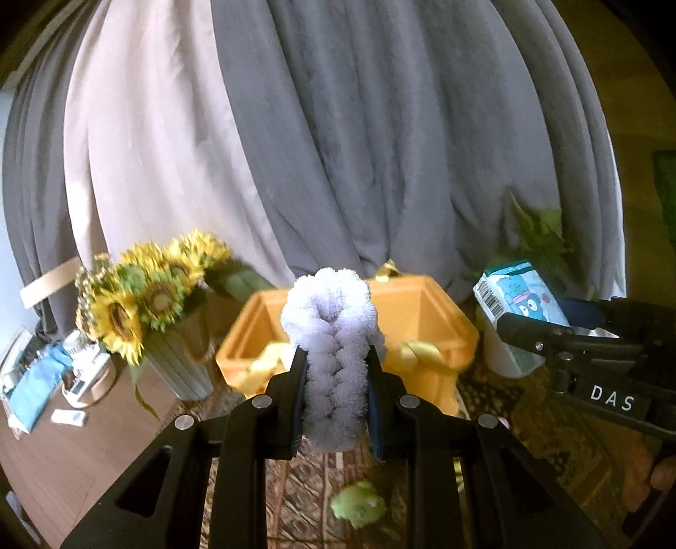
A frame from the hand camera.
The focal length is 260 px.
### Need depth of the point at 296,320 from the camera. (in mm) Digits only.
113

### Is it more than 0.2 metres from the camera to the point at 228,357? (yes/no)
yes

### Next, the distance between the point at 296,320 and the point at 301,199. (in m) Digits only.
0.312

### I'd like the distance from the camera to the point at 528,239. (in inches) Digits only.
11.1

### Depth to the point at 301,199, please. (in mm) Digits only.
384

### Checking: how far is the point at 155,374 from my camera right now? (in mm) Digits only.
437

